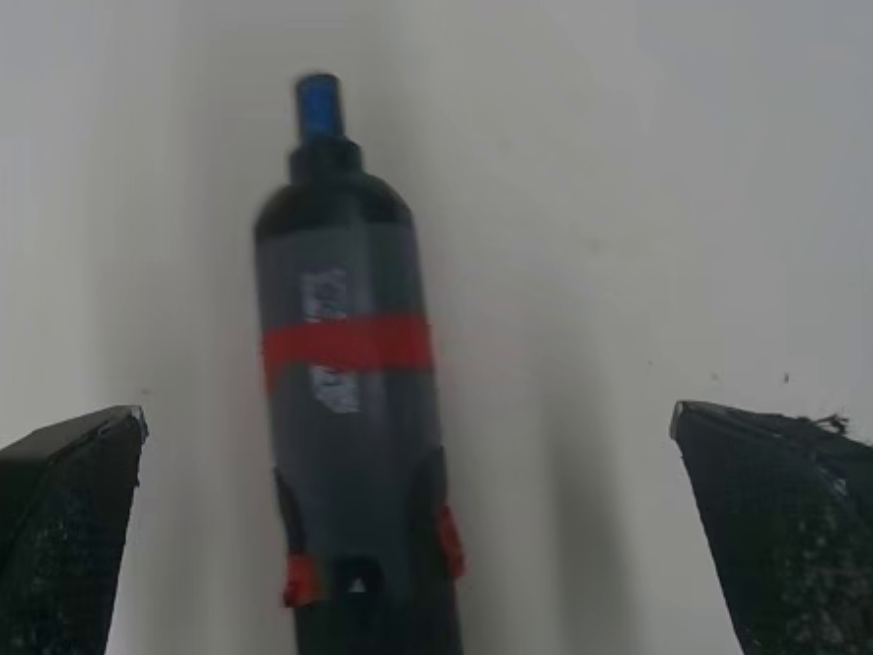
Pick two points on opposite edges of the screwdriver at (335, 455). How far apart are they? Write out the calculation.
Real size ≈ 3.2 cm
Edge pixels: (273, 461), (441, 446)
Size in pixels = √((441 − 273)² + (461 − 446)²) = 169 px
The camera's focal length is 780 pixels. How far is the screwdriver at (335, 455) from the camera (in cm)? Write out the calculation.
Depth = focal length × real size ÷ size in pixels = 780 × 3.2 ÷ 169 = 14.8 cm
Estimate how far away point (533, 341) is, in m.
0.167
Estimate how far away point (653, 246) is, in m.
0.164
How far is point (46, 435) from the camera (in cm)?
8.5
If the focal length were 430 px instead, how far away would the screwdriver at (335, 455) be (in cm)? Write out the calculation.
Depth = focal length × real size ÷ size in pixels = 430 × 3.2 ÷ 169 = 8.1 cm
